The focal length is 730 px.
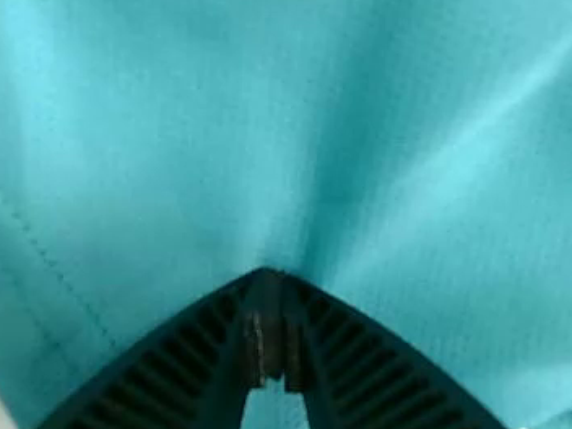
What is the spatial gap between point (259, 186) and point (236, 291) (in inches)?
0.71

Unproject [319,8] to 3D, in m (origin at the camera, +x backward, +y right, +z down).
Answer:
(-0.115, 0.005, -0.033)

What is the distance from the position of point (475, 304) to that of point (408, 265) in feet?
0.048

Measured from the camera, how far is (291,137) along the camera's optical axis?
0.122 metres

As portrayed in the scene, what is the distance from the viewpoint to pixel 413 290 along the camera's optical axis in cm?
13.1

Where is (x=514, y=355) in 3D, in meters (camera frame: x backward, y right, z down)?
(-0.135, 0.042, 0.026)

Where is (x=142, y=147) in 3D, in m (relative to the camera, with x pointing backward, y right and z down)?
(-0.121, -0.023, -0.011)

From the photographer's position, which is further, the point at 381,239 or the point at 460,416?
the point at 381,239

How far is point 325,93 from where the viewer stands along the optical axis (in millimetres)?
120

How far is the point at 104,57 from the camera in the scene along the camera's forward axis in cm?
11.5

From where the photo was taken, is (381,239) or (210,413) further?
(381,239)

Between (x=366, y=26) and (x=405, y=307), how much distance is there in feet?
0.165

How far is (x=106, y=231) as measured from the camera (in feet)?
0.407

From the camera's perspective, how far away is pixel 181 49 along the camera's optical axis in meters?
0.116

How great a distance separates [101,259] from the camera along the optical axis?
125mm

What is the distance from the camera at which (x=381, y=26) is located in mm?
115

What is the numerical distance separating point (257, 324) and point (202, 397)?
0.019 meters

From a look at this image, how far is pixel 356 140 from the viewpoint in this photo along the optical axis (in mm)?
121

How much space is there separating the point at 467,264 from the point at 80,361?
0.070 meters
